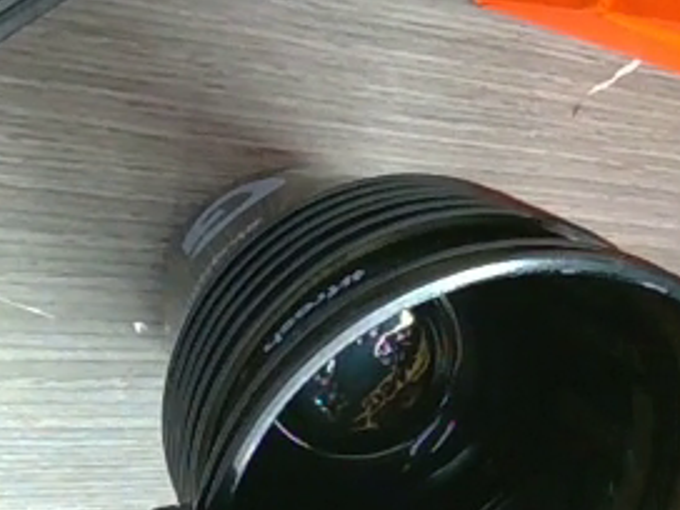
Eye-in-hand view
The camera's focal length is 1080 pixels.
Relative to pixel (81, 356), how far back does pixel (541, 103) sit?
about 4.5 centimeters
How far from the camera would you say pixel (616, 116) is?
about 33.6 centimeters
Is pixel (583, 471) nearer the camera than pixel (421, 226) is? Reply YES or NO.
NO
Which is nearest the camera out of pixel (53, 383) and pixel (658, 348)?
pixel (658, 348)
Determine the distance from pixel (658, 348) to pixel (583, 471).
about 2.8 centimeters
